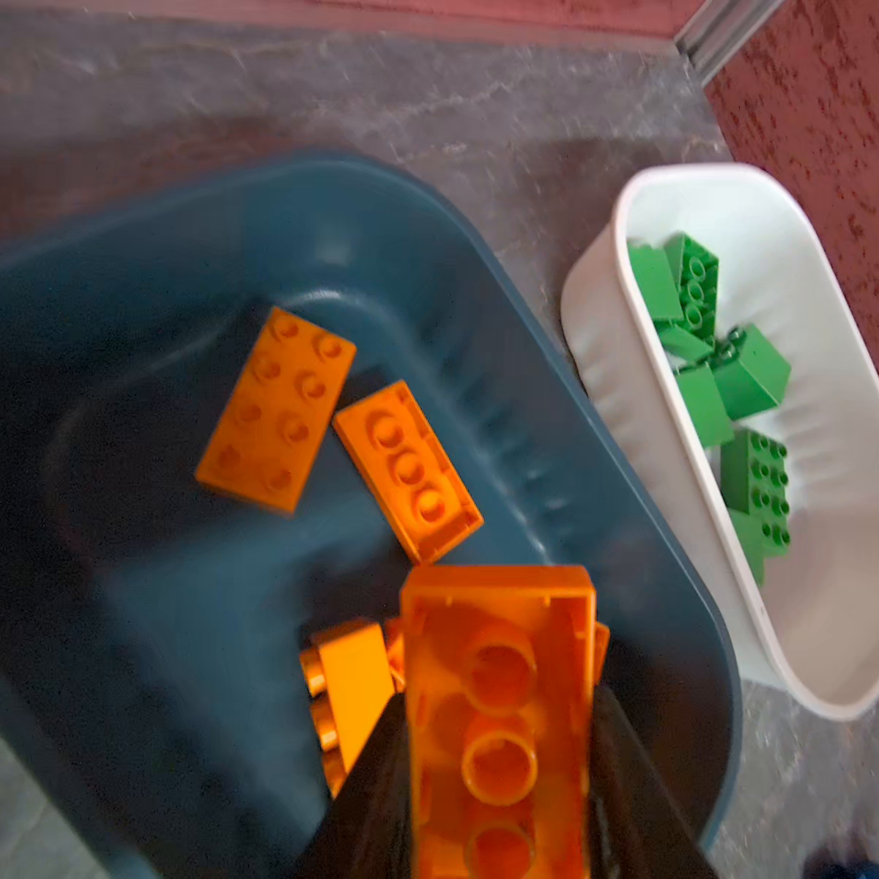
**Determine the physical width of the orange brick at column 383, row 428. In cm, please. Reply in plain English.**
Measured across, the orange brick at column 383, row 428 comes to 3.3 centimeters.

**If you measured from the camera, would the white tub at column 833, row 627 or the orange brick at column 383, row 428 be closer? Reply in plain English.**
The nearer to the camera, of the white tub at column 833, row 627 and the orange brick at column 383, row 428, is the orange brick.

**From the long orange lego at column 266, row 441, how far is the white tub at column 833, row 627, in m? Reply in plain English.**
The distance separating the long orange lego at column 266, row 441 and the white tub at column 833, row 627 is roughly 0.295 meters.

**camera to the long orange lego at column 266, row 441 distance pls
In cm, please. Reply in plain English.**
Looking through the camera, the long orange lego at column 266, row 441 is about 16.9 centimeters away.

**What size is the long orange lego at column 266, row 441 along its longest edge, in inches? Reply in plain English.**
The physical length of the long orange lego at column 266, row 441 comes to roughly 2.5 inches.

